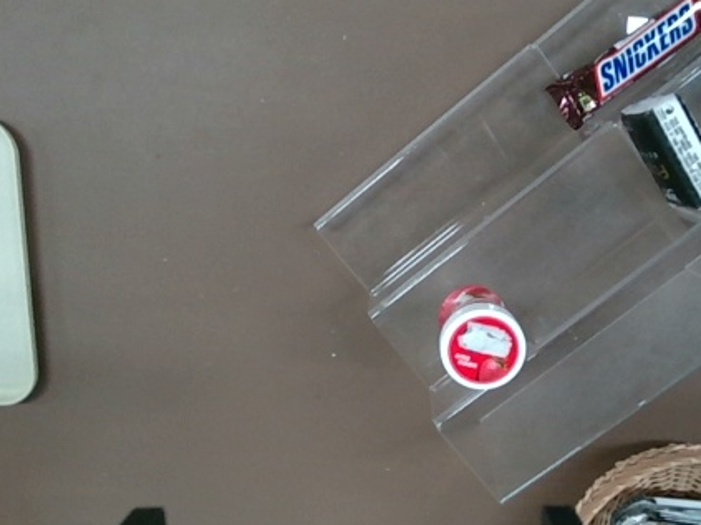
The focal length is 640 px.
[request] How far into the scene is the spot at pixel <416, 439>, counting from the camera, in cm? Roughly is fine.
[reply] Its depth is about 60cm.
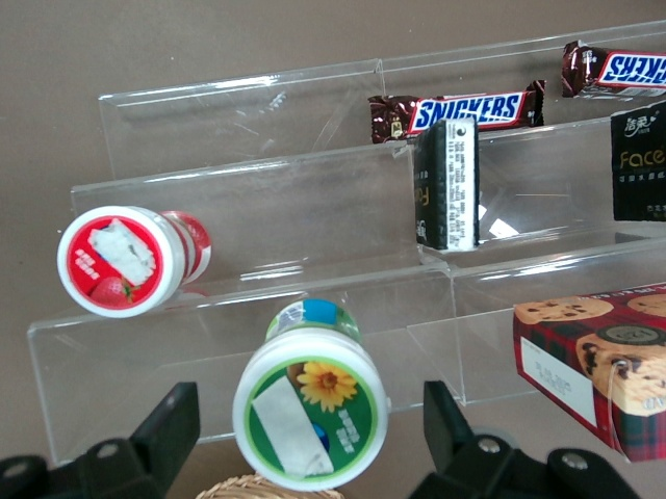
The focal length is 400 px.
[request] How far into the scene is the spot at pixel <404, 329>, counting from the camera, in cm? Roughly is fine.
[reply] Its depth is about 24cm.
